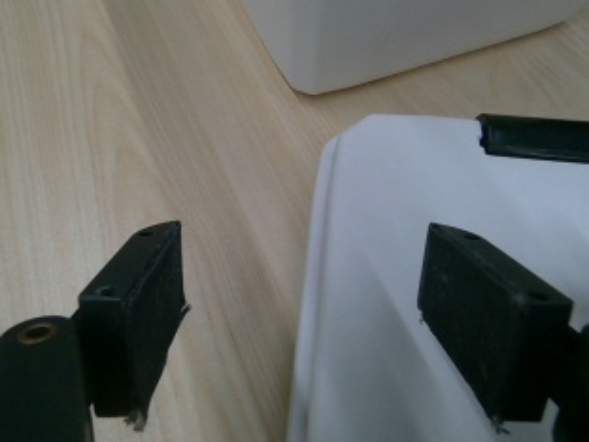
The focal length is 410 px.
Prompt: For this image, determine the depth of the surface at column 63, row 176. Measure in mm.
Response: Looks like 169 mm.

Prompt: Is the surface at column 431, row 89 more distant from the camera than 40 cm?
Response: No

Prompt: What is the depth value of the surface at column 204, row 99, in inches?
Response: It's 7.5 in away.

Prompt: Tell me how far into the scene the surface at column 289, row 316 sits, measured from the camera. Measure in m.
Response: About 0.146 m from the camera.

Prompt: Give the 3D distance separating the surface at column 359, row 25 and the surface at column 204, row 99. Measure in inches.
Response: Looks like 3.0 in.

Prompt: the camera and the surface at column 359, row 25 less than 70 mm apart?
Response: No

